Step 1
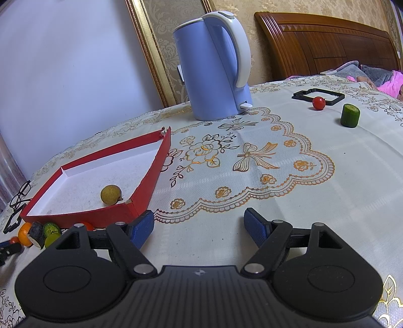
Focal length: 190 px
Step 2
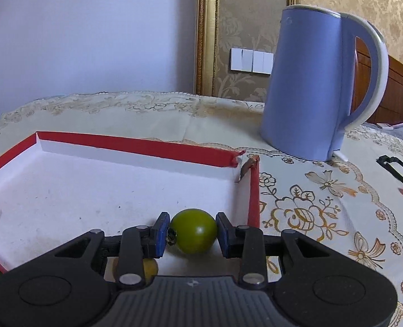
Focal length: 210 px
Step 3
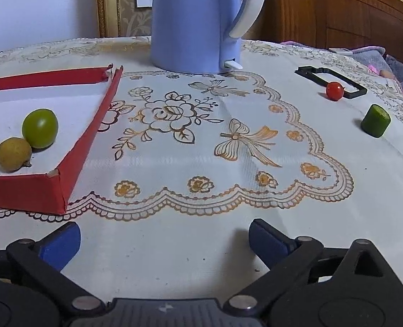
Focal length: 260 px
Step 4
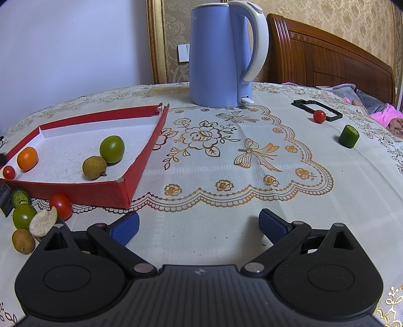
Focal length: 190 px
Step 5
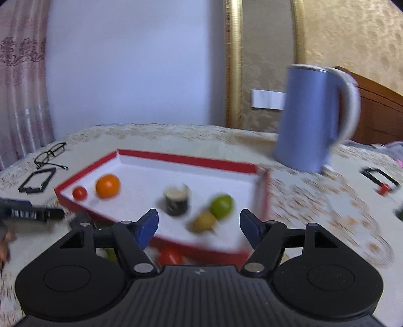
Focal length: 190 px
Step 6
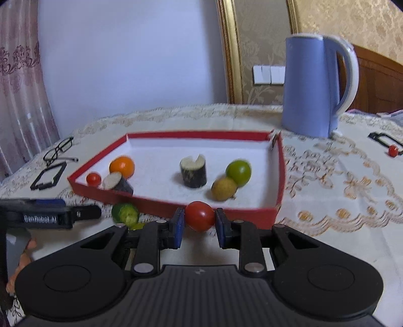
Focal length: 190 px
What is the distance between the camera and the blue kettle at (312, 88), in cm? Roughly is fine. In camera coordinates, the blue kettle at (312, 88) has a depth of 31 cm.
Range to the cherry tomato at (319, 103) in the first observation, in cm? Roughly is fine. From where the picture was taken, the cherry tomato at (319, 103) in the first observation is about 30 cm away.
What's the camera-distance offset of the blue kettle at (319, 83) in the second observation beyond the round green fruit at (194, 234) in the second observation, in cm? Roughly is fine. The camera's distance to the blue kettle at (319, 83) in the second observation is greater than its distance to the round green fruit at (194, 234) in the second observation by 12 cm.
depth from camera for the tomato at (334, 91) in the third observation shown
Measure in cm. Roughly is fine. The camera is separated from the tomato at (334, 91) in the third observation shown by 34 cm.
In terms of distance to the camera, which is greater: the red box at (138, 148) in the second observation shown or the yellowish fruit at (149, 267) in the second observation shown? Of the red box at (138, 148) in the second observation shown and the yellowish fruit at (149, 267) in the second observation shown, the one sitting further away is the red box.
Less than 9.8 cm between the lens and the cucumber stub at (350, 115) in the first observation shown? No.
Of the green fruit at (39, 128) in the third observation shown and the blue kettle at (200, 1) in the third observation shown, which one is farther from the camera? As for the blue kettle at (200, 1) in the third observation shown and the green fruit at (39, 128) in the third observation shown, the farther away is the blue kettle.
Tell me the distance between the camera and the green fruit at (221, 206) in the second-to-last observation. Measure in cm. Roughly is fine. From the lens, the green fruit at (221, 206) in the second-to-last observation is about 23 cm away.
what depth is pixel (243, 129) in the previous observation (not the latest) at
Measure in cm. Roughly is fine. The estimated depth of pixel (243, 129) in the previous observation (not the latest) from the camera is 92 cm.
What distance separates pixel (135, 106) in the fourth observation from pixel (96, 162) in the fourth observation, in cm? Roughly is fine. Taking depth into account, pixel (135, 106) in the fourth observation and pixel (96, 162) in the fourth observation are 27 cm apart.
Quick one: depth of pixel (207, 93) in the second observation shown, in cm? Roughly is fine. Relative to the camera, pixel (207, 93) in the second observation shown sits at a depth of 79 cm.
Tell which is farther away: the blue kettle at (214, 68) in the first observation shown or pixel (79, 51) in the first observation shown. Of the blue kettle at (214, 68) in the first observation shown and pixel (79, 51) in the first observation shown, the one sitting further away is pixel (79, 51) in the first observation shown.
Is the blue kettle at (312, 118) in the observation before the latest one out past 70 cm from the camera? No.
